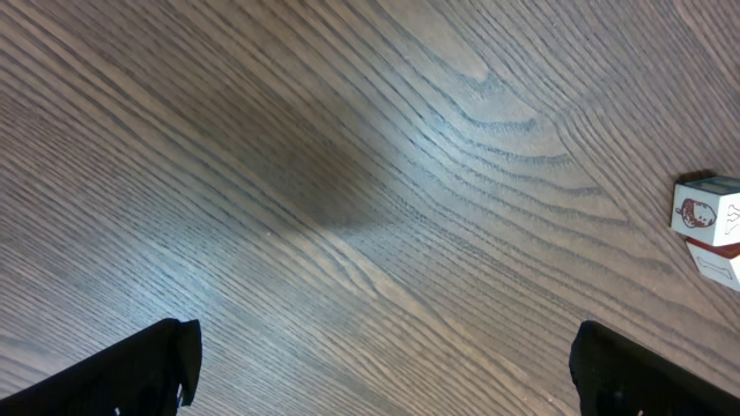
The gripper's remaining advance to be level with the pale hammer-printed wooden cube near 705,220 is 11.6 centimetres.
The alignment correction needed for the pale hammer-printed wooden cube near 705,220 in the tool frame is 19.0 centimetres to the right and 2.6 centimetres down.
